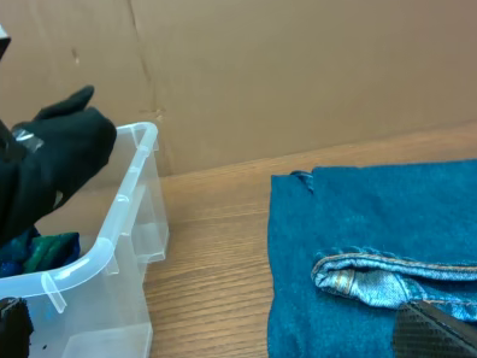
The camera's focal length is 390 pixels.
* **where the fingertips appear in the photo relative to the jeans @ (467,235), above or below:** below
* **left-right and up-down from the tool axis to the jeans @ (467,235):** 20.2 cm right, then 9.6 cm down
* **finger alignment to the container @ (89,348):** 8.7 cm left, then 15.1 cm down
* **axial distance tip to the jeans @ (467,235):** 19.1 cm
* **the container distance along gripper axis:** 12.8 cm
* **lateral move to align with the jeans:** 20.2 cm right
